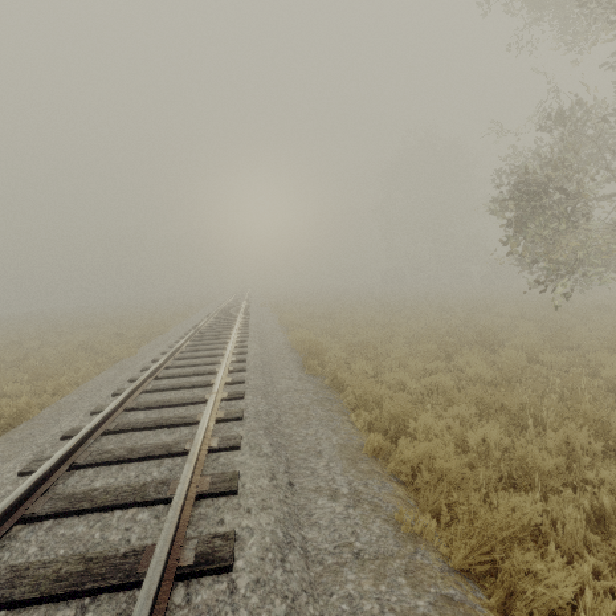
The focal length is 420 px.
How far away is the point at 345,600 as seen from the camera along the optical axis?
3.01 metres

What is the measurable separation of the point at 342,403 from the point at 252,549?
4.86m

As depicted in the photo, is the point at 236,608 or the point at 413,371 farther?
the point at 413,371

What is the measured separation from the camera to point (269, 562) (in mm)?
3258

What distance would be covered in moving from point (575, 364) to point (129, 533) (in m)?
9.66

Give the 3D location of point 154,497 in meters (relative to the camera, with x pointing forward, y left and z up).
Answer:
(4.18, 1.47, -1.81)

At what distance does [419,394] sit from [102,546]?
6276 mm

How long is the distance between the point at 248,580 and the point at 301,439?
288 centimetres

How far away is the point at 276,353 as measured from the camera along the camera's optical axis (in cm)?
1250

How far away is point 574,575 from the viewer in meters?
3.34

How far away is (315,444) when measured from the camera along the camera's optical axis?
570 centimetres

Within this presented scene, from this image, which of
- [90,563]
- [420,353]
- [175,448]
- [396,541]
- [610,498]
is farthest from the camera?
[420,353]

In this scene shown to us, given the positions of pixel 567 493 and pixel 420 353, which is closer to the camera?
pixel 567 493

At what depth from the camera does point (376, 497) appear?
439 cm

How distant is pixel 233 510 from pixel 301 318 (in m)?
18.9

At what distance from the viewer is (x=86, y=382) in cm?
1117

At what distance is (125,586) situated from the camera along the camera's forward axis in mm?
3047

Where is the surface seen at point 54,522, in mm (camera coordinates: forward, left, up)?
(3981, 2284, -1933)

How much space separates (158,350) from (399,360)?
762 cm

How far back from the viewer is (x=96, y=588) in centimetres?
302

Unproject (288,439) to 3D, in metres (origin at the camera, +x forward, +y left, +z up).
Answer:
(5.94, 0.27, -1.80)

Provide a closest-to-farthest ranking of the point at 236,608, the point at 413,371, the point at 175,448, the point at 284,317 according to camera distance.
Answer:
the point at 236,608
the point at 175,448
the point at 413,371
the point at 284,317

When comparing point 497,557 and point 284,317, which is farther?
point 284,317
